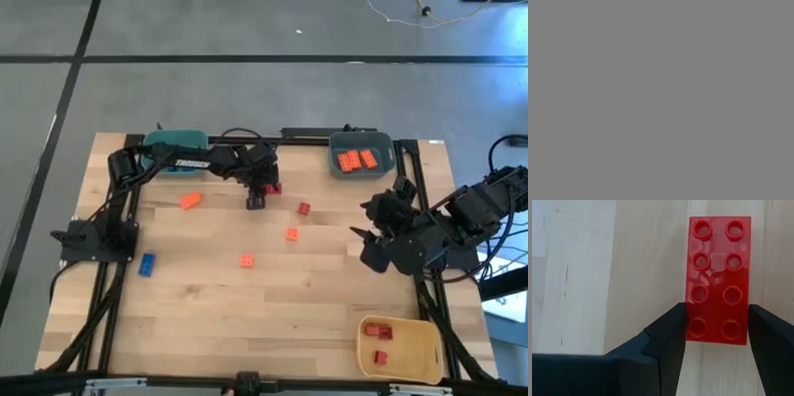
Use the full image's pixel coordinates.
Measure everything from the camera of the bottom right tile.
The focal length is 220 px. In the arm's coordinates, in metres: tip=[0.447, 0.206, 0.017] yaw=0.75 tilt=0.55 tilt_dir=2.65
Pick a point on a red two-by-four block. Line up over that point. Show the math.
Red two-by-four block: pixel (720, 280)
Where the gripper would land: (715, 314)
Gap right in the image ~ 0.004 m
Gap up in the image ~ 0.016 m
Image right, in the arm's axes = (cos(yaw), sin(yaw)) = (cos(0.75), sin(0.75)) = (0.732, 0.682)
Image up, in the arm's axes = (-sin(yaw), cos(yaw)) = (-0.682, 0.732)
Move = gap right * image right + gap up * image up = 0.004 * (0.732, 0.682) + 0.016 * (-0.682, 0.732) = (-0.008, 0.014) m
Target = tip + move = (0.447, 0.206) + (-0.008, 0.014) = (0.439, 0.220) m
Length of the move = sqrt((-0.008)**2 + 0.014**2) = 0.016 m
Already lined up (within 0.02 m)? 0.016 < 0.02, so yes
